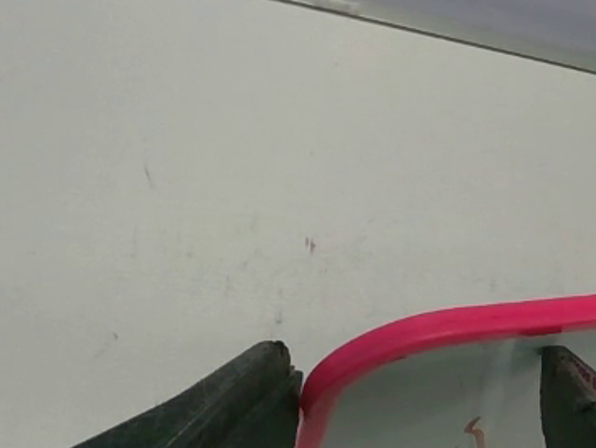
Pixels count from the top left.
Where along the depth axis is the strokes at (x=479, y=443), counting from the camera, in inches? The depth is 6.8 inches.
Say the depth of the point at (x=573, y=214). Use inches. Roughly 21.1 inches.
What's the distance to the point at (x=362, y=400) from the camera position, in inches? Estimated at 5.5 inches.
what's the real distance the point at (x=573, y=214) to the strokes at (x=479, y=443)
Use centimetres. Just about 40.6 centimetres.
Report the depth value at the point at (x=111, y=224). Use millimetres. Depth: 482 millimetres.
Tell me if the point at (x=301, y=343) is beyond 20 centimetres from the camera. Yes
